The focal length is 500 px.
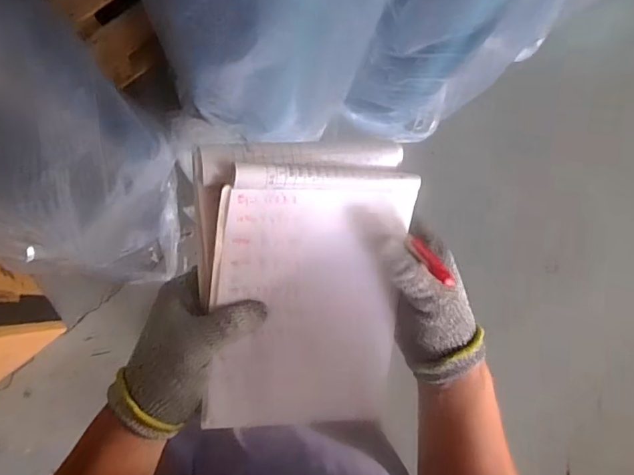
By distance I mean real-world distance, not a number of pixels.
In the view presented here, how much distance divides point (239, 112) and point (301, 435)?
66.5 cm

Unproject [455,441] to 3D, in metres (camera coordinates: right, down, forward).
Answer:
(0.107, 0.158, 0.390)

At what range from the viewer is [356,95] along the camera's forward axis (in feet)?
4.326

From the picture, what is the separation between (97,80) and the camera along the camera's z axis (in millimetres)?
741

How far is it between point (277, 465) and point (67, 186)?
0.401 meters

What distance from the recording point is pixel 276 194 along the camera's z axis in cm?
32.8

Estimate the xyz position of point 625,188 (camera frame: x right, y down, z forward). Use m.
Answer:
(1.003, -0.161, 1.640)

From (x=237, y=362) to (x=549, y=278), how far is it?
1519 mm

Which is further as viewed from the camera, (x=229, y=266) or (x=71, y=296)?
(x=71, y=296)

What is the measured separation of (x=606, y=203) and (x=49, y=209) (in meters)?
1.644

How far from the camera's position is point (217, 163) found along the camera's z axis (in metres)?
0.311

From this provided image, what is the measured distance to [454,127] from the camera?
1.982m

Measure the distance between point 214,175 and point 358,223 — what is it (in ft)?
0.355

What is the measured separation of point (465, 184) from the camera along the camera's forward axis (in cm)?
201.8

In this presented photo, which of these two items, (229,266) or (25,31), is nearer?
(229,266)

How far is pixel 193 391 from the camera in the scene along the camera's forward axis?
34.0cm

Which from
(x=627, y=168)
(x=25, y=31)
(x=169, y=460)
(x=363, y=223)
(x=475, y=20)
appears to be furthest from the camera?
(x=627, y=168)

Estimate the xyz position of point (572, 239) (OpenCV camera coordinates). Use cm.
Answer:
(83.5, 0.6, 165.1)

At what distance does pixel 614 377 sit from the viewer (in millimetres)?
1549

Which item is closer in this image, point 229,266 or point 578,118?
point 229,266

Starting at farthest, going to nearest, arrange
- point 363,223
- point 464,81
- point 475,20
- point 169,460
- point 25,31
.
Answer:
point 464,81, point 475,20, point 25,31, point 169,460, point 363,223

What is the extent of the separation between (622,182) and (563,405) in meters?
0.744

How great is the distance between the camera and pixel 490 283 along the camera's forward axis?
1662mm
